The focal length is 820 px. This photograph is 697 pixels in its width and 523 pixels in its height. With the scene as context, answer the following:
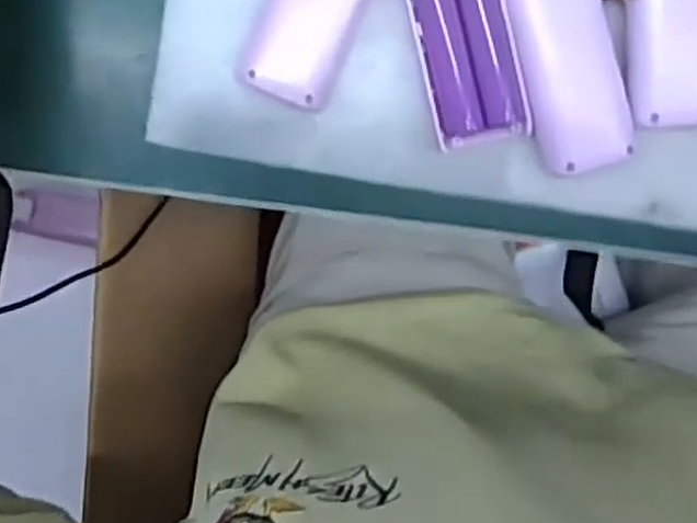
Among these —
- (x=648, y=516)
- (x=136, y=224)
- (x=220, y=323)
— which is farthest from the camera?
(x=220, y=323)

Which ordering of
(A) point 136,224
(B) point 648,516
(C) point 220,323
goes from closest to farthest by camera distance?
(B) point 648,516 < (A) point 136,224 < (C) point 220,323

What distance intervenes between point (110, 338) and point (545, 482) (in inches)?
10.65

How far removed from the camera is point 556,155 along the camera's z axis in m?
0.375

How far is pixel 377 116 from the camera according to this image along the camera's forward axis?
38.0 cm

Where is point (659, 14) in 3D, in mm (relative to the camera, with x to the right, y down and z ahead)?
(139, -112, 367)

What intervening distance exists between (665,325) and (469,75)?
0.342m

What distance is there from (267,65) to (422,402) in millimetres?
182

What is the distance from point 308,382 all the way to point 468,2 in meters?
0.218

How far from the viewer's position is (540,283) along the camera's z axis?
65.8cm

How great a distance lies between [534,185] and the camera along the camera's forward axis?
0.392m

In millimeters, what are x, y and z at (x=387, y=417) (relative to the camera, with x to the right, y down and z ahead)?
(18, 72, 400)

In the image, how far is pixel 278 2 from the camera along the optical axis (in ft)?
1.180

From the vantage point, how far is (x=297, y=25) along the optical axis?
35.9cm

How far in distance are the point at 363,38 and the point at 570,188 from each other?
0.398 feet

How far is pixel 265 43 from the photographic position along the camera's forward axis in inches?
14.25

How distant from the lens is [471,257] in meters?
0.616

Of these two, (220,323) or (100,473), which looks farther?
(220,323)

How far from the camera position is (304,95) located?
0.362 metres

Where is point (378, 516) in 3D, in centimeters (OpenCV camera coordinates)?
(1.0, 9.2, 31.1)

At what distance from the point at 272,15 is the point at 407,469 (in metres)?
0.203
